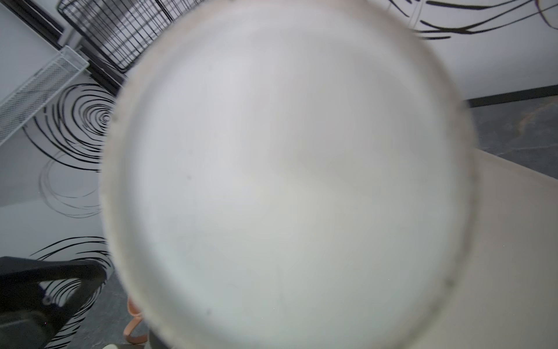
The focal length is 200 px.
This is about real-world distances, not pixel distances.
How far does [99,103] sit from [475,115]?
946 mm

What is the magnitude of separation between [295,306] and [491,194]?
319 millimetres

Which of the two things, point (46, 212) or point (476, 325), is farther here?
point (46, 212)

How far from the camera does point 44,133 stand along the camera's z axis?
1.736 feet

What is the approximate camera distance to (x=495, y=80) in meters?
0.319

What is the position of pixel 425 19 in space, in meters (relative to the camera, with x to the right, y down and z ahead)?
(0.231, -0.219, 0.294)

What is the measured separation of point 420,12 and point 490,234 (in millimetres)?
302

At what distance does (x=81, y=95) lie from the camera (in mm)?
590

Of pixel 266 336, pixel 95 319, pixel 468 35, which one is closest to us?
pixel 266 336

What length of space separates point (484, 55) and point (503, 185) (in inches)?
7.68

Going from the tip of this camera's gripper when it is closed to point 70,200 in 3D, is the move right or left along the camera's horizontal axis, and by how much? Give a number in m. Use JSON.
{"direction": "left", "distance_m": 0.590}

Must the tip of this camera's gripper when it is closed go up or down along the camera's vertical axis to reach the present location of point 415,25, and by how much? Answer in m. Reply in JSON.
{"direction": "up", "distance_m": 0.267}

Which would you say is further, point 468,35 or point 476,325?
point 468,35

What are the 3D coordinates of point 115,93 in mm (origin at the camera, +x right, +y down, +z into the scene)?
(-524, -248, 648)

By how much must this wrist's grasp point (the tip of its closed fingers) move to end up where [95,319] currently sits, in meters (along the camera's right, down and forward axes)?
(-0.468, 0.312, 0.420)

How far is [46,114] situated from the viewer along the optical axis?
0.531 metres

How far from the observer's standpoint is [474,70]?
12.56 inches

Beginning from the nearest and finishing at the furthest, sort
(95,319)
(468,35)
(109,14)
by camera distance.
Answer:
(468,35), (109,14), (95,319)

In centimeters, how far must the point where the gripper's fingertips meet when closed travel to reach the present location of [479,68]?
45.4

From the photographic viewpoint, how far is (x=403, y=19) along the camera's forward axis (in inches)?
11.89

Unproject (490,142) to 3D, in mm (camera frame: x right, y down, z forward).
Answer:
(320, -42, 285)

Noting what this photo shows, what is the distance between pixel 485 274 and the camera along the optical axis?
219 mm

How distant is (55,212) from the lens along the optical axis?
0.544m

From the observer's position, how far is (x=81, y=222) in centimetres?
58.7

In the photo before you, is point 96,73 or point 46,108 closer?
point 46,108

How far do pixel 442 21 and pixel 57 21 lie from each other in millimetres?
877

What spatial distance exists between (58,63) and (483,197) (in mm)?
922
